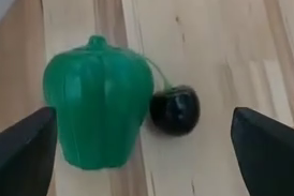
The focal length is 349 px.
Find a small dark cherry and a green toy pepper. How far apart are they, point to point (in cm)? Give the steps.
Small dark cherry: pixel (174, 110), depth ≈ 16.7 cm
Green toy pepper: pixel (98, 114), depth ≈ 14.1 cm
Difference in the image plane ≈ 3.5 cm
Depth difference = 16.7 - 14.1 = 2.6 cm
Total distance = √(difference in the image plane² + depth difference²) = √(3.5² + 2.6²) = 4.4 cm
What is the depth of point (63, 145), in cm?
15.0
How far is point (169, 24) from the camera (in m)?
0.202
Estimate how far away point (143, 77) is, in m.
0.151
